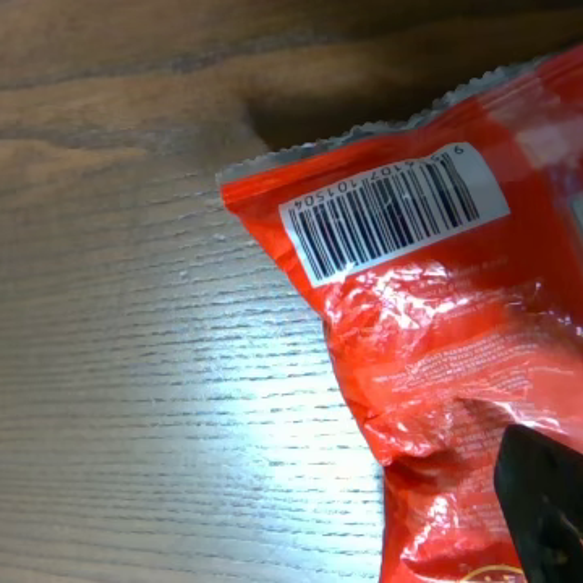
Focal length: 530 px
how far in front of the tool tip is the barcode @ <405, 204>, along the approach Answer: 1.5 inches or so.
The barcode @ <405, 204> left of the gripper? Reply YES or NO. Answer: NO.
